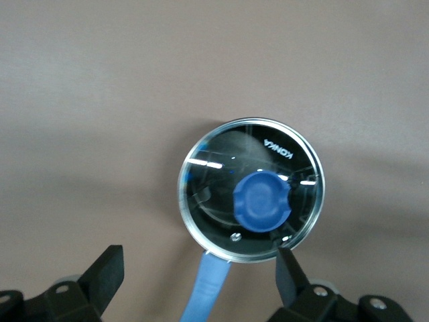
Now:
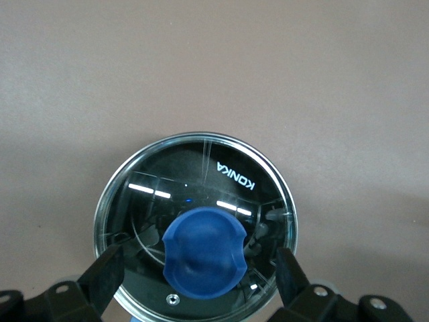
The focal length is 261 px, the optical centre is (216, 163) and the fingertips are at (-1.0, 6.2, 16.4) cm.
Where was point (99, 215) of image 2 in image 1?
[180, 181]
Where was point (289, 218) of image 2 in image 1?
[318, 180]
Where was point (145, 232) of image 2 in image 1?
[200, 192]
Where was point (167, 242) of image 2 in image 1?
[236, 195]
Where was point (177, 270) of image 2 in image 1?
[243, 213]
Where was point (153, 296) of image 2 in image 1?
[217, 238]
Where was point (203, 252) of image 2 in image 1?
[260, 201]
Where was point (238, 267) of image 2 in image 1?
[284, 211]
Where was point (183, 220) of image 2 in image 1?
[247, 179]
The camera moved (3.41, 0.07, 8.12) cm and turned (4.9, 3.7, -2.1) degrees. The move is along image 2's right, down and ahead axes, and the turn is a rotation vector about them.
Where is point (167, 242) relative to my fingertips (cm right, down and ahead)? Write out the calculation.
In image 1: (236, 195)
Lens distortion: small
Without the rotation = (236, 195) rotated by (-4.9, -3.7, 2.1) degrees = (218, 218)
Shift in x = 218 - 167 = 51 px
Pixels from centre = 218 - 216 = 2 px
Depth = (focal length × move right - pixels from centre × move ahead) / shift = (261 × 3.41 - 2 × 8.12) / 51 = (890.01 - 16.24) / 51 = 873.77 / 51 = 17.1 cm
Right of the camera = (x - centre x) × depth / focal length = (167 - 216) × 17.1 / 261 = -3.2 cm
Down from the camera = (y - centre y) × depth / focal length = (242 - 163) × 17.1 / 261 = 5.2 cm
Offset = (right, down, depth) - fingertips = (-3.2, 5.2, 17.1) - (-1.0, 6.2, 16.4) = (-2.2, -1.0, 0.7) cm
Would closing now pinch that exact spot? maybe
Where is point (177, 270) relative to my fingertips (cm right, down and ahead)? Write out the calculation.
In image 1: (243, 213)
Lens distortion: small
Without the rotation = (243, 213) rotated by (-4.9, -3.7, 2.1) degrees = (224, 237)
Shift in x = 224 - 177 = 47 px
Pixels from centre = 224 - 216 = 8 px
Depth = (focal length × move right - pixels from centre × move ahead) / shift = (261 × 3.41 - 8 × 8.12) / 47 = (890.01 - 64.96) / 47 = 825.05 / 47 = 17.6 cm
Right of the camera = (x - centre x) × depth / focal length = (177 - 216) × 17.6 / 261 = -2.6 cm
Down from the camera = (y - centre y) × depth / focal length = (270 - 163) × 17.6 / 261 = 7.2 cm
Offset = (right, down, depth) - fingertips = (-2.6, 7.2, 17.6) - (-1.0, 6.2, 16.4) = (-1.6, 1.0, 1.2) cm
Would closing now pinch that exact spot? maybe
